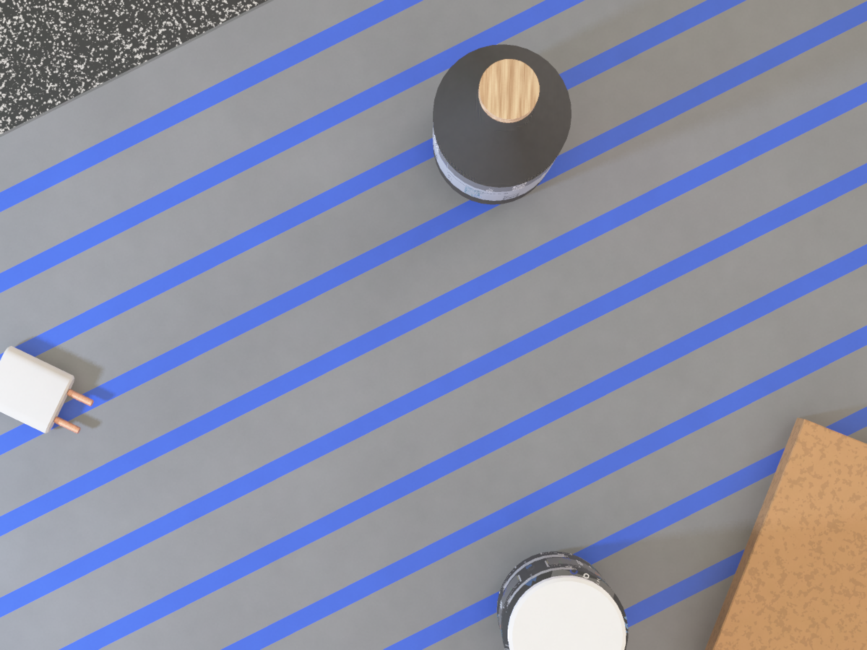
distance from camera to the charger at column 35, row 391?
4.6 ft
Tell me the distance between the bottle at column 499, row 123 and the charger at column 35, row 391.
1.3 ft
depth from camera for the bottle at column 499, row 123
3.8 ft
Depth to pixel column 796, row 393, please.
4.7 ft
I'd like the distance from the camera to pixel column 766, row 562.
4.6 ft
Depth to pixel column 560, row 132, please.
4.1 ft
